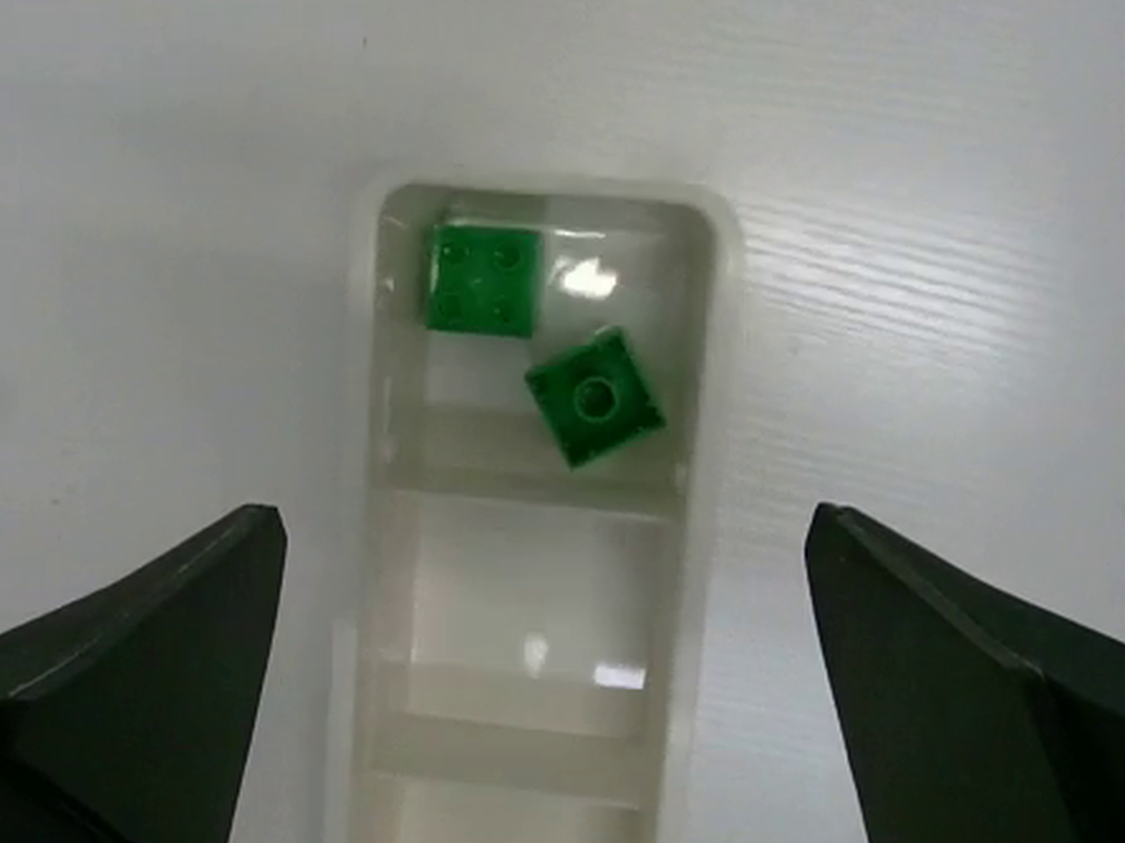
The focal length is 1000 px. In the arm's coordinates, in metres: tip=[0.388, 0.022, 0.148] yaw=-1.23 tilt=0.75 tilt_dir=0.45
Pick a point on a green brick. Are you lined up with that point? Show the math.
Green brick: at (591, 392)
Going straight down, the gripper lands at: (597, 399)
Offset right in the image: about -0.002 m
Offset up in the image: about 0.002 m
Image right, in the arm's axes = (cos(yaw), sin(yaw)) = (cos(-1.23), sin(-1.23)) = (0.334, -0.942)
Image up, in the arm's axes = (-sin(yaw), cos(yaw)) = (0.942, 0.334)
Move = offset right * image right + offset up * image up = -0.002 * (0.334, -0.942) + 0.002 * (0.942, 0.334) = (0.001, 0.003) m
Target = tip + move = (0.388, 0.022) + (0.001, 0.003) = (0.389, 0.025) m
Length of the move = sqrt(0.001^2 + 0.003^2) = 0.003 m
Lined up (within 0.02 m)? 0.003 < 0.02, so yes
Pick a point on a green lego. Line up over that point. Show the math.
Green lego: at (480, 276)
Going straight down, the gripper lands at: (597, 399)
Offset right in the image: about -0.033 m
Offset up in the image: about 0.035 m
Image right, in the arm's axes = (cos(yaw), sin(yaw)) = (cos(-1.23), sin(-1.23)) = (0.334, -0.942)
Image up, in the arm's axes = (-sin(yaw), cos(yaw)) = (0.942, 0.334)
Move = offset right * image right + offset up * image up = -0.033 * (0.334, -0.942) + 0.035 * (0.942, 0.334) = (0.022, 0.043) m
Target = tip + move = (0.388, 0.022) + (0.022, 0.043) = (0.410, 0.065) m
Length of the move = sqrt(0.022^2 + 0.043^2) = 0.048 m
Lined up already (within 0.02 m)? 0.048 >= 0.02, so no
